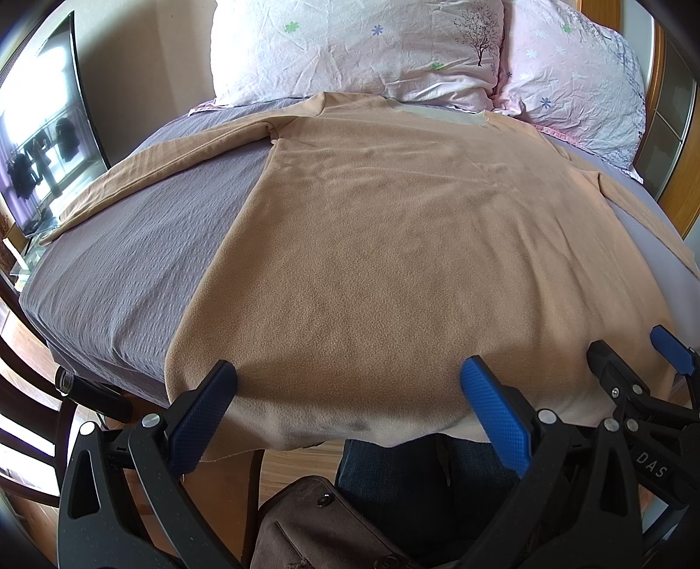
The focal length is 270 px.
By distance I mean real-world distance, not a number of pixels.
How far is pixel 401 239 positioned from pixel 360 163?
0.329 feet

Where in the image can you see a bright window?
[45,86]

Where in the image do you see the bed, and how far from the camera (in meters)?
(123, 280), 0.140 meters

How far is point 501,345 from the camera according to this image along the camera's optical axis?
0.117 metres

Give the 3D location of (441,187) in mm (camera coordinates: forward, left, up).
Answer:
(199, -75, 78)

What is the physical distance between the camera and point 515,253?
15.7cm

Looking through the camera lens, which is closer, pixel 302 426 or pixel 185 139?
pixel 302 426

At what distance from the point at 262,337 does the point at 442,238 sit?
0.396ft

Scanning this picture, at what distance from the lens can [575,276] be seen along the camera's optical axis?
0.146 m

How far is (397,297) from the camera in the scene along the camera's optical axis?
0.135 metres

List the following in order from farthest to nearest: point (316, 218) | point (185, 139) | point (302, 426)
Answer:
1. point (185, 139)
2. point (316, 218)
3. point (302, 426)

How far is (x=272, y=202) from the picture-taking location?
6.91 inches

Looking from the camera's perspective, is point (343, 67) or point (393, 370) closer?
point (393, 370)

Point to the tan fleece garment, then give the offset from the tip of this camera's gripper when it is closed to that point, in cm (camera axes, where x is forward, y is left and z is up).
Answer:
(394,263), offset (1.9, -2.6, 4.7)

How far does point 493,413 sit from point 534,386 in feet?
0.163

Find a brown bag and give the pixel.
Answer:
(324, 525)

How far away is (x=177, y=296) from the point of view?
13.5cm

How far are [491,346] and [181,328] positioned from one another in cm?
15.2

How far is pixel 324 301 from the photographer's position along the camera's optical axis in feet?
0.435

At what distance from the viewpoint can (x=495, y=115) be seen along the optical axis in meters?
0.356

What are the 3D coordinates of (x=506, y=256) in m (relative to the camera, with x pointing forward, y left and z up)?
(0.155, -0.104, 0.019)

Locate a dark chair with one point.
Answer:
(26,420)
